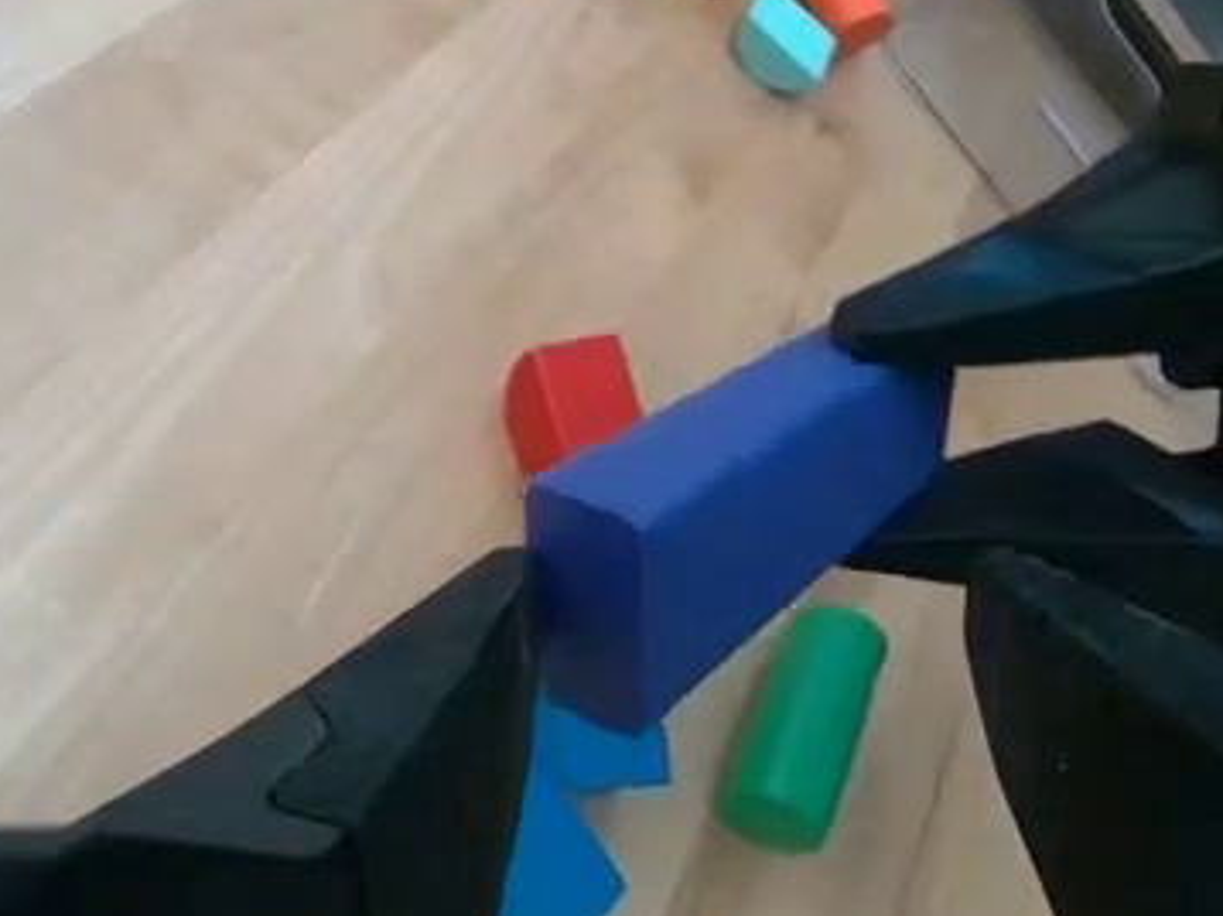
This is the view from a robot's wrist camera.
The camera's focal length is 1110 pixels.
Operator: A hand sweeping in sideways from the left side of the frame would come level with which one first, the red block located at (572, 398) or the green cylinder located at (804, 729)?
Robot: the red block
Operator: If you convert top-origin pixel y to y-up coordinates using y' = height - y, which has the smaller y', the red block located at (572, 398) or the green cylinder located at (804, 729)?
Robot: the green cylinder
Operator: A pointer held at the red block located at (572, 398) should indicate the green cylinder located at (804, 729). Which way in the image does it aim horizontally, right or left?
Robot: right
